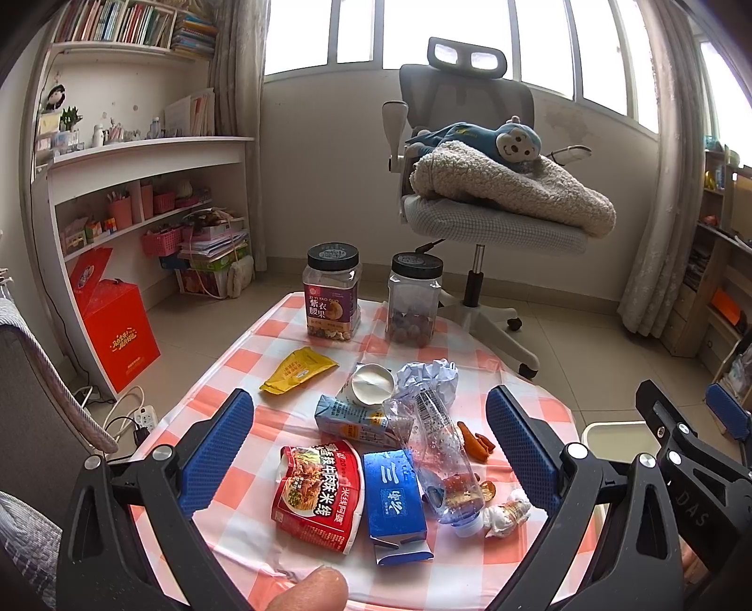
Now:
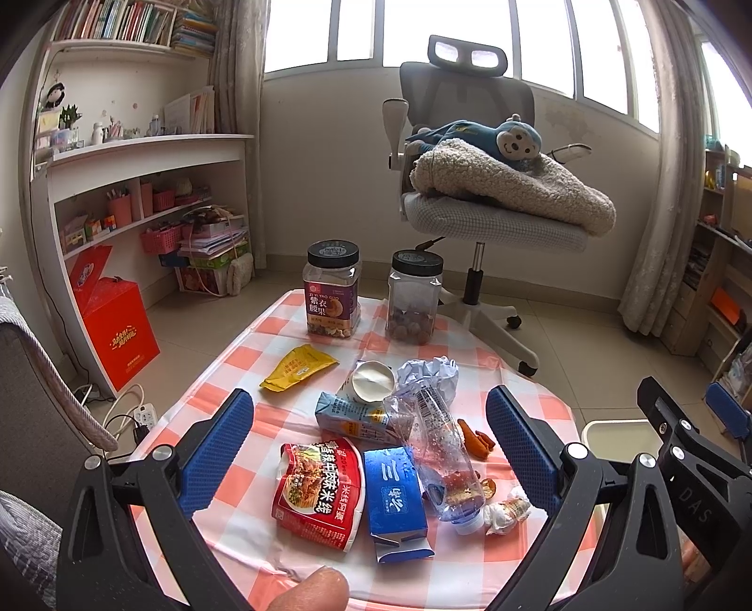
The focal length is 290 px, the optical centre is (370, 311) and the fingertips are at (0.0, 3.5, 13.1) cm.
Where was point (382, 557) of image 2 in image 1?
[382, 559]
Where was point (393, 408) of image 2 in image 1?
[393, 411]
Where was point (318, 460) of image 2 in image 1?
[318, 463]
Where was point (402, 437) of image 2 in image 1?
[401, 439]
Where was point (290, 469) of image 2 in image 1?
[290, 472]
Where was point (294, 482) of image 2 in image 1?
[294, 485]
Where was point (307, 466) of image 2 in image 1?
[307, 469]
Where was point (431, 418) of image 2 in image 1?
[430, 421]
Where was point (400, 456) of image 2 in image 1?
[400, 459]
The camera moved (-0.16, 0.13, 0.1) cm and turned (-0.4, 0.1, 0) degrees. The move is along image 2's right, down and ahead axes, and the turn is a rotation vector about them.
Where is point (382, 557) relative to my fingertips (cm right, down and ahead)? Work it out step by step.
Same point in image 1: (382, 559)
Lens distortion: too large to triangulate
Depth ≈ 19.4 cm
Right of the camera ≈ 1.2 cm
Down from the camera ≈ 22.5 cm
Offset = (right, down, depth) - fingertips = (1.2, 22.5, 19.4) - (0.0, 3.5, 13.1) = (1.2, 19.0, 6.3) cm
Between the fingers? no
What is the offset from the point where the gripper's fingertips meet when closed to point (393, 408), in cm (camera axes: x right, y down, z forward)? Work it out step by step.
Same point in image 1: (393, 411)
Lens distortion: small
With the camera's turn undone = (393, 411) rotated by (0.4, -0.1, 0) degrees = (392, 409)
Shift in x = 392 - 393 = -1 px, too small to triangulate
Depth ≈ 31.0 cm
Right of the camera ≈ 2.6 cm
Down from the camera ≈ 10.9 cm
Offset = (right, down, depth) - fingertips = (2.6, 10.9, 31.0) - (0.0, 3.5, 13.1) = (2.6, 7.4, 17.9) cm
Between the fingers? no
